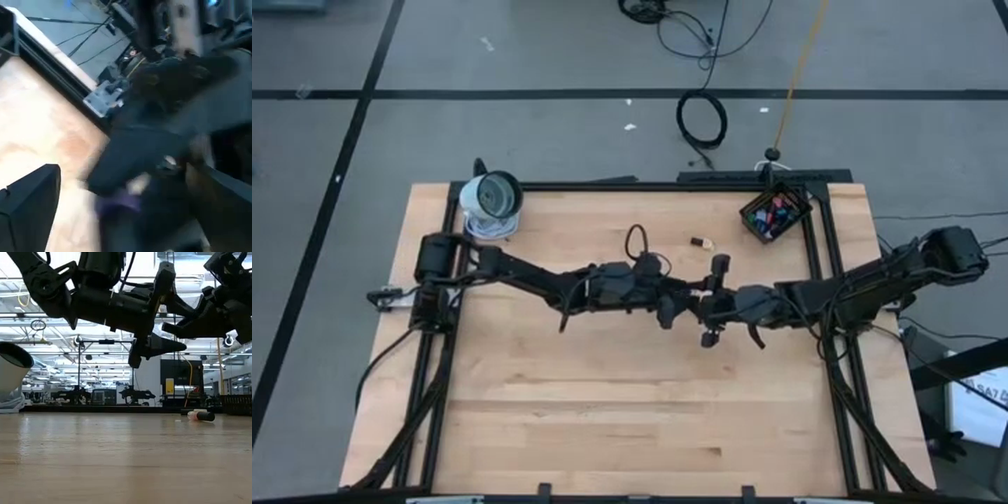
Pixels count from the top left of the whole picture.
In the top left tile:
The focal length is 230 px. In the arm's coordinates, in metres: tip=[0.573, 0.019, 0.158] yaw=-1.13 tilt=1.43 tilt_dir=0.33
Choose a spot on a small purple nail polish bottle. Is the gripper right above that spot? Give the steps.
Small purple nail polish bottle: at (117, 204)
Going straight down, the gripper lands at: (122, 167)
Offset right in the picture ~ -0.008 m
Offset up in the picture ~ -0.029 m
Picture right, in the arm's axes = (cos(yaw), sin(yaw)) = (cos(-1.13), sin(-1.13)) = (0.427, -0.904)
Picture up, in the arm's axes = (-sin(yaw), cos(yaw)) = (0.904, 0.427)
Move = offset right * picture right + offset up * picture up = -0.008 * (0.427, -0.904) + (-0.029) * (0.904, 0.427) = (-0.030, -0.005) m
Goal = tip + move = (0.573, 0.019) + (-0.030, -0.005) = (0.543, 0.014) m
Length of the move = sqrt((-0.030)**2 + (-0.005)**2) = 0.030 m
Lined up (within 0.02 m)? 0.030 >= 0.02, so no
